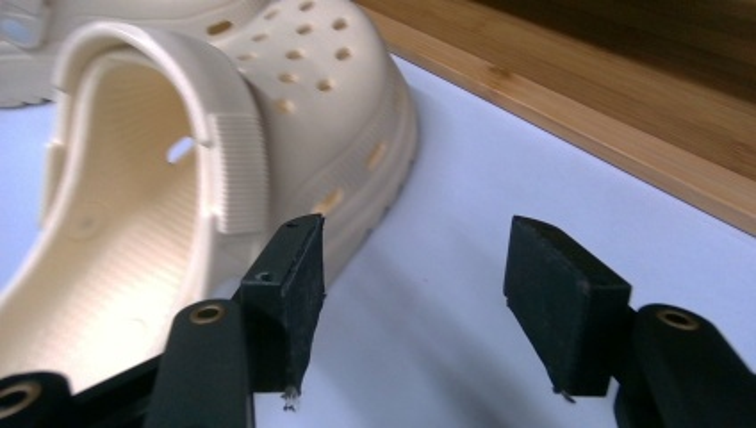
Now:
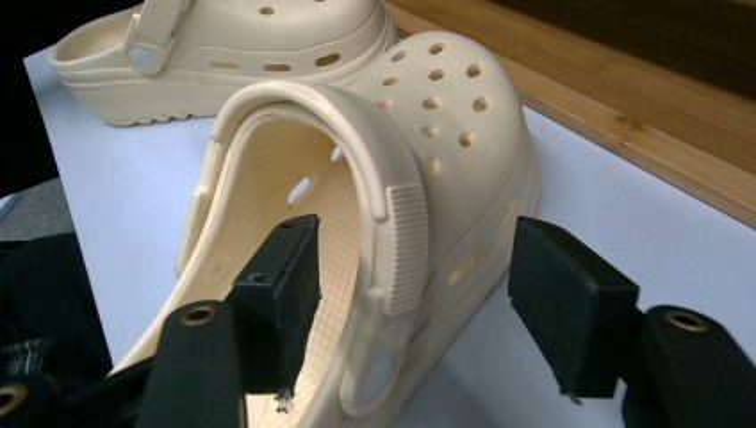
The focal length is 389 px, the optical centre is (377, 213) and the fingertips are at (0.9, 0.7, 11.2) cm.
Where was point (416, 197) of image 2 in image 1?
[247, 126]
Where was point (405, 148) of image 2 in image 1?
[238, 82]
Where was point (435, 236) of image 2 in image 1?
[286, 168]
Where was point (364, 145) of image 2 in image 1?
[186, 76]
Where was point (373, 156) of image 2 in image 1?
[196, 86]
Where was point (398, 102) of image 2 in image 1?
[263, 54]
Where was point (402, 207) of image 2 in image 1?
[229, 133]
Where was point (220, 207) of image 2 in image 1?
[78, 158]
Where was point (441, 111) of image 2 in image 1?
[303, 61]
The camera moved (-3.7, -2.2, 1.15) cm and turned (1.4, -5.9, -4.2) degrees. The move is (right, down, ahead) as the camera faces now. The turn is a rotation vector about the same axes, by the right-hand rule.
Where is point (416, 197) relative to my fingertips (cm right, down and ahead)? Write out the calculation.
In image 1: (247, 126)
Lens distortion: small
Without the rotation = (247, 126) rotated by (-1.4, 5.9, 4.2) degrees = (297, 131)
Disparity in x = 297 - 416 = -119 px
Pixels from centre = 297 - 377 = -80 px
Depth = (focal length * move right - pixels from centre * move ahead) / disparity = (389 * (-3.7) - (-80) * 1.15) / (-119) = (-1439.3 - (-92)) / (-119) = -1347.3 / (-119) = 11.3 cm
Right of the camera = (x - centre x) * depth / focal length = (416 - 377) * 11.3 / 389 = 1.1 cm
Down from the camera = (y - centre y) * depth / focal length = (197 - 213) * 11.3 / 389 = -0.5 cm
Offset = (right, down, depth) - fingertips = (1.1, -0.5, 11.3) - (0.9, 0.7, 11.2) = (0.2, -1.2, 0.1) cm
Between the fingers? maybe
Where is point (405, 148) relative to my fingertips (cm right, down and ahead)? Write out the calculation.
In image 1: (238, 82)
Lens distortion: small
Without the rotation = (238, 82) rotated by (-1.4, 5.9, 4.2) degrees = (292, 88)
Disparity in x = 292 - 405 = -113 px
Pixels from centre = 292 - 377 = -85 px
Depth = (focal length * move right - pixels from centre * move ahead) / disparity = (389 * (-3.7) - (-85) * 1.15) / (-113) = (-1439.3 - (-97.75)) / (-113) = -1341.55 / (-113) = 11.9 cm
Right of the camera = (x - centre x) * depth / focal length = (405 - 377) * 11.9 / 389 = 0.9 cm
Down from the camera = (y - centre y) * depth / focal length = (148 - 213) * 11.9 / 389 = -2.0 cm
Offset = (right, down, depth) - fingertips = (0.9, -2.0, 11.9) - (0.9, 0.7, 11.2) = (0.0, -2.7, 0.7) cm
Between the fingers? no
